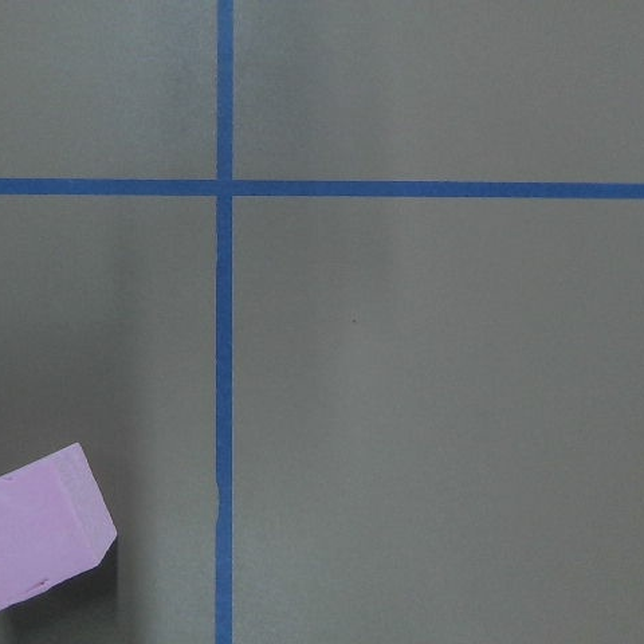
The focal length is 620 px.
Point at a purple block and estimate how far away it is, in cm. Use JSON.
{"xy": [35, 526], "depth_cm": 31.0}
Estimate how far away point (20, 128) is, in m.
0.387
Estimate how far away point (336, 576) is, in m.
0.377
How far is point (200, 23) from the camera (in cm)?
39.6
